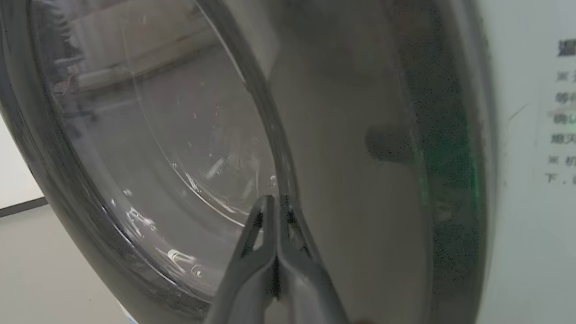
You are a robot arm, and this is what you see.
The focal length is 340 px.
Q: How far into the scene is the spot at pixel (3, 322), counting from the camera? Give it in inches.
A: 31.0in
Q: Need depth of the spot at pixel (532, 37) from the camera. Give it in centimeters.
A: 9.9cm
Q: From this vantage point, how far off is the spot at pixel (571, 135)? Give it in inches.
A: 3.7in
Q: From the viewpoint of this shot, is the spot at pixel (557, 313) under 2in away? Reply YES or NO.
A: NO
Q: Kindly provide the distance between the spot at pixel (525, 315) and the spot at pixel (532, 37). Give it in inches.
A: 4.3in
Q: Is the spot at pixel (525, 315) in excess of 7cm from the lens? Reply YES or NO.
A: YES
